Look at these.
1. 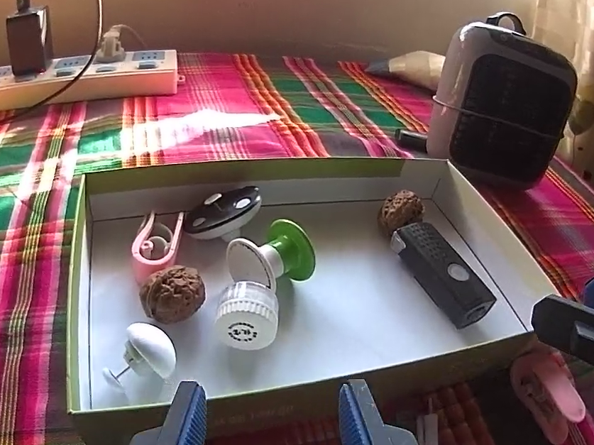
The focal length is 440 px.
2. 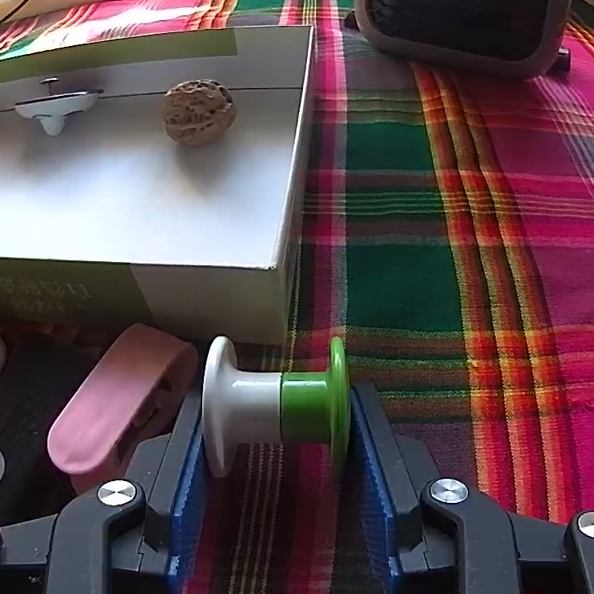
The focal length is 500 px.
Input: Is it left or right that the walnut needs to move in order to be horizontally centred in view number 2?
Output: right
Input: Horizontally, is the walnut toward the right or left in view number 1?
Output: left
